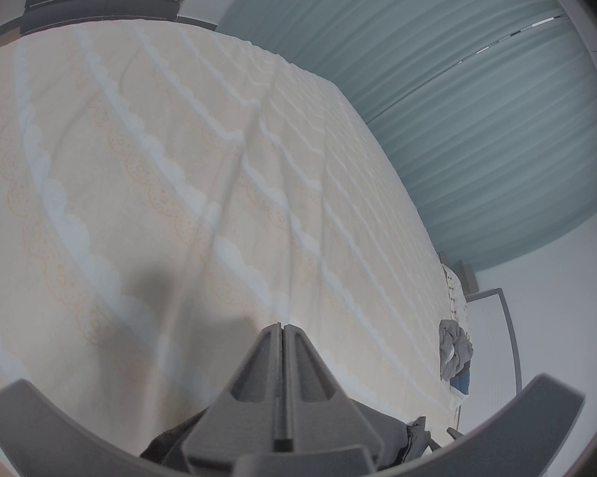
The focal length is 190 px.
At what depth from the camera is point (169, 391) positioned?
2.67 inches

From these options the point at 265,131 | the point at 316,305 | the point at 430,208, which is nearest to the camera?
the point at 316,305

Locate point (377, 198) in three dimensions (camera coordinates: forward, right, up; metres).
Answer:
(0.441, 0.195, 0.097)

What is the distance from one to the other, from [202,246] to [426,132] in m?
1.586

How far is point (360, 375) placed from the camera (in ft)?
0.608

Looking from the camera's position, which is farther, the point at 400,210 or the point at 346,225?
the point at 400,210

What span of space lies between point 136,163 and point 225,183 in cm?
6.8

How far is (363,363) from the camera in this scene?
0.198m

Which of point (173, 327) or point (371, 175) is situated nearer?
point (173, 327)

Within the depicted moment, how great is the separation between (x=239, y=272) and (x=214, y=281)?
0.019 meters

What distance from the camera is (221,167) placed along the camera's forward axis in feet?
0.473

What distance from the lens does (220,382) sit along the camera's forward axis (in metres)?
0.087

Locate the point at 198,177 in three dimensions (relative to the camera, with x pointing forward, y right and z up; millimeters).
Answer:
(127, -76, 47)

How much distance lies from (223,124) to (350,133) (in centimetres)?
49.2

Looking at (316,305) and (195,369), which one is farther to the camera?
(316,305)

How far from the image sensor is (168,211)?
103 millimetres

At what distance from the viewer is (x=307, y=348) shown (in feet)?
0.246

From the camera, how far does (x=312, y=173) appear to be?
247 millimetres

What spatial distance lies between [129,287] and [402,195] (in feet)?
3.140

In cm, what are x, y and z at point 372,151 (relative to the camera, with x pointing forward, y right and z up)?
(69.5, 30.7, 35.0)

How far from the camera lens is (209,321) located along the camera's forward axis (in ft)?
0.329

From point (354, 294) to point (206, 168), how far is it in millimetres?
211

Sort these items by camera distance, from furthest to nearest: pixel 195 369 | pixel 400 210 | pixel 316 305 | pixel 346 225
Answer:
1. pixel 400 210
2. pixel 346 225
3. pixel 316 305
4. pixel 195 369
